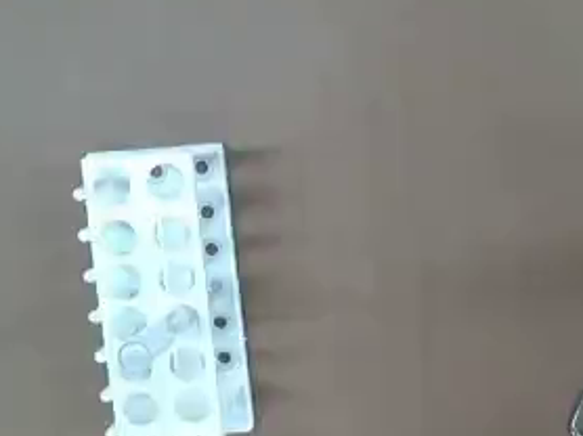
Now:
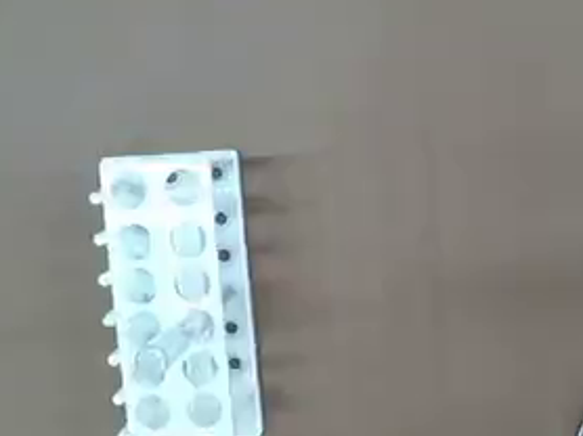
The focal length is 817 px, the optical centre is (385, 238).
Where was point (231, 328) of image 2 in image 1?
[220, 322]
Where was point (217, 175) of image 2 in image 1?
[201, 168]
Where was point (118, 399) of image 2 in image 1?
[105, 396]
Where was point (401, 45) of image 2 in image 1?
[386, 35]
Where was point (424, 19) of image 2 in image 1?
[409, 9]
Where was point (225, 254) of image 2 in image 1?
[213, 248]
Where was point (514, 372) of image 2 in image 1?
[506, 363]
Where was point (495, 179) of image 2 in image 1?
[484, 169]
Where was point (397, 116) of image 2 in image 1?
[383, 107]
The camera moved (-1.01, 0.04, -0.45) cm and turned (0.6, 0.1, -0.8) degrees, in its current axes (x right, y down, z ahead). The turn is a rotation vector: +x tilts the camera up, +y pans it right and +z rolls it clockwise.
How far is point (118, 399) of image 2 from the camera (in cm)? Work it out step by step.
Same point in image 1: (105, 396)
Lens distortion: small
Corrected for the turn = (105, 396) rotated by (-0.6, -0.1, 0.8) degrees = (101, 401)
Disparity in x = 101 - 118 = -17 px
Pixels from centre = 101 - 385 = -284 px
Depth = (focal length × move right - pixels from centre × move ahead) / disparity = (817 × (-1.01) - (-284) × (-0.45)) / (-17) = (-825.17 - 127.8) / (-17) = -952.97 / (-17) = 56.1 cm
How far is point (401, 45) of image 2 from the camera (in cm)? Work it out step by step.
Same point in image 1: (386, 35)
Lens distortion: small
Corrected for the turn = (386, 35) rotated by (-0.6, -0.1, 0.8) degrees = (387, 44)
Disparity in x = 387 - 401 = -14 px
Pixels from centre = 387 - 385 = 2 px
Depth = (focal length × move right - pixels from centre × move ahead) / disparity = (817 × (-1.01) - 2 × (-0.45)) / (-14) = (-825.17 - (-0.9)) / (-14) = -824.27 / (-14) = 58.9 cm
